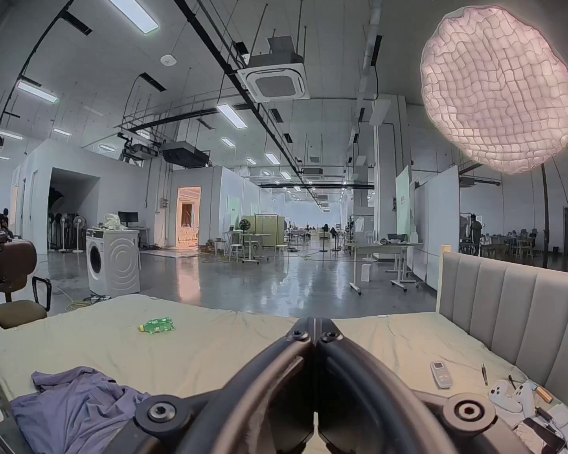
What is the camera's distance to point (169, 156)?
21.989 ft

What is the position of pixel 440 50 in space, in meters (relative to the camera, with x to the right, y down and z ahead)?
(0.696, -0.845, 0.640)

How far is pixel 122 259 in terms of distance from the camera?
2.387m

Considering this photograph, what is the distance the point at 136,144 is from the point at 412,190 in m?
8.237

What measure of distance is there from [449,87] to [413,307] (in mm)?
2434

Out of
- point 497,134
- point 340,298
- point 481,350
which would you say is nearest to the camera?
point 481,350

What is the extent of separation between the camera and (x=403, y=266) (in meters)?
3.539

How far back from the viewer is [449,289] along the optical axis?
2.941 ft

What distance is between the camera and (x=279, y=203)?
24.699 ft

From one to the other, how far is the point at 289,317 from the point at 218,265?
4508 mm

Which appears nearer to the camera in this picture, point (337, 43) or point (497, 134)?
point (497, 134)

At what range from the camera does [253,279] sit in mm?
4121

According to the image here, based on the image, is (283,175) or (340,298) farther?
(283,175)

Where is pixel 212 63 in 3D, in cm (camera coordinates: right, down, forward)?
(-199.4, -415.9, 458.9)

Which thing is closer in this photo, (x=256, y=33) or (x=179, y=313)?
(x=179, y=313)

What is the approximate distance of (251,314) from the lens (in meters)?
1.173

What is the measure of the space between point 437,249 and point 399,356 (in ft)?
9.104

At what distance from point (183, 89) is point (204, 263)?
5.152 metres

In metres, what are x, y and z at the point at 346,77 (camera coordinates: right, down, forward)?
(1.583, -4.146, 5.092)

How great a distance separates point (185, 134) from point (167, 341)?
777.4cm

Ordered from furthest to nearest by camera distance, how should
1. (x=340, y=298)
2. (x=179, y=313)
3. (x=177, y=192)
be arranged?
(x=177, y=192), (x=340, y=298), (x=179, y=313)

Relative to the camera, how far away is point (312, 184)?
7474 millimetres

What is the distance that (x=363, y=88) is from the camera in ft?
14.246
